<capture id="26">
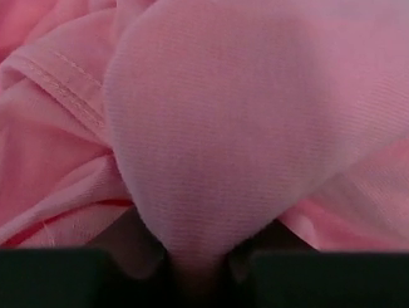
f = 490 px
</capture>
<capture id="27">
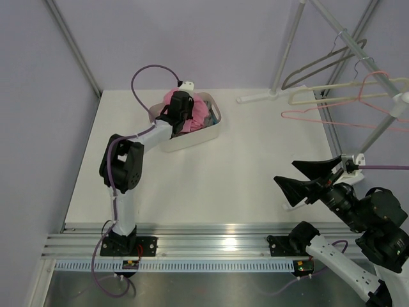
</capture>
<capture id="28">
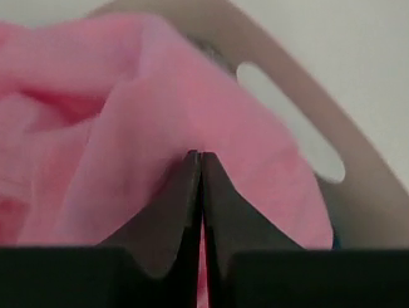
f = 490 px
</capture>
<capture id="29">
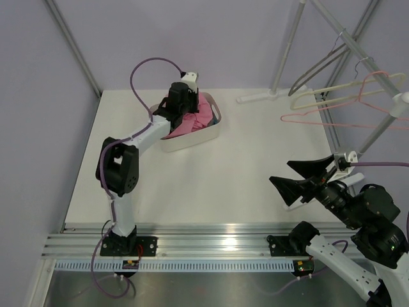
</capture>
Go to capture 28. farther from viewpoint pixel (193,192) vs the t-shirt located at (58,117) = t-shirt located at (58,117)
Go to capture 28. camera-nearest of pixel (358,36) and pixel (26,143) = pixel (26,143)
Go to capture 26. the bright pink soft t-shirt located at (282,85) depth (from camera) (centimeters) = 7.8
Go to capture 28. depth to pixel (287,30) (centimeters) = 37.0
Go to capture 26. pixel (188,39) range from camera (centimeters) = 8.1
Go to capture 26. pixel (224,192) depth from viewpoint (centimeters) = 8.1
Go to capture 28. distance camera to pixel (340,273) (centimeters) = 3.8
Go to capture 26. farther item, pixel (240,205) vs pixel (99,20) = pixel (99,20)
